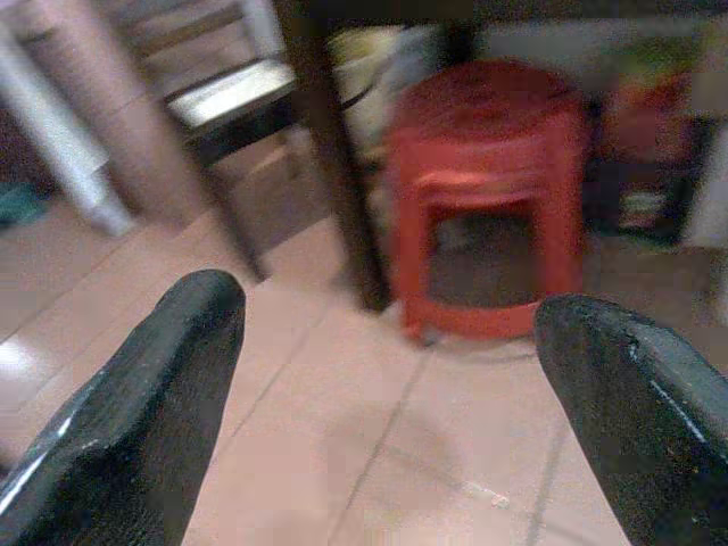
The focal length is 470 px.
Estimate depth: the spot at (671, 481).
6 centimeters.
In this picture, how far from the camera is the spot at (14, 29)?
109 centimeters.
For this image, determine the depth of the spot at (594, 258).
105 centimeters.
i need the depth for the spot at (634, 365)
7 centimeters.
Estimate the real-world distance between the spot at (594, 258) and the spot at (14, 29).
147 centimeters.
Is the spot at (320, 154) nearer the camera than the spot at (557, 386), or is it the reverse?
The spot at (557, 386).
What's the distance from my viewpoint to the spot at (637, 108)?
92 centimeters.
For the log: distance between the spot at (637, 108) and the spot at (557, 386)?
102 centimeters.
